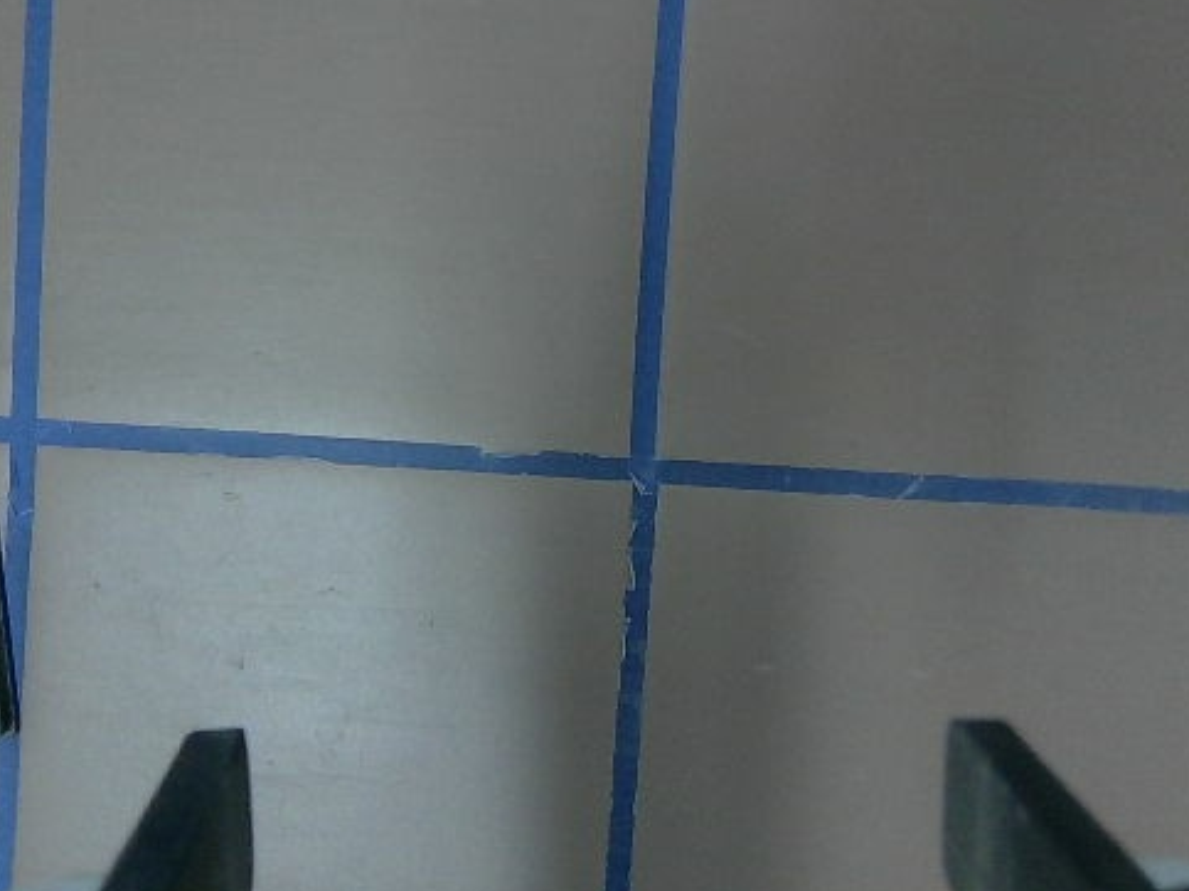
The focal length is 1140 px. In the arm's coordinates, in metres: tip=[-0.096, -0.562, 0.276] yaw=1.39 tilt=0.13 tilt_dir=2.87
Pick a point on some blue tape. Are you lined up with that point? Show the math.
Blue tape: pixel (6, 833)
Spot straight below the gripper: (533, 496)
Offset right in the image ≈ -0.210 m
Offset up in the image ≈ -0.128 m
Image right, in the arm's axes = (cos(yaw), sin(yaw)) = (cos(1.39), sin(1.39)) = (0.180, 0.984)
Image up, in the arm's axes = (-sin(yaw), cos(yaw)) = (-0.984, 0.180)
Move = offset right × image right + offset up × image up = -0.210 × (0.180, 0.984) + (-0.128) × (-0.984, 0.180) = (0.088, -0.230) m
Goal = tip + move = (-0.096, -0.562) + (0.088, -0.230) = (-0.008, -0.792) m
Length of the move = √(0.088² + (-0.230)²) = 0.246 m
Lined up (within 0.02 m)? 0.246 ≥ 0.02, so no
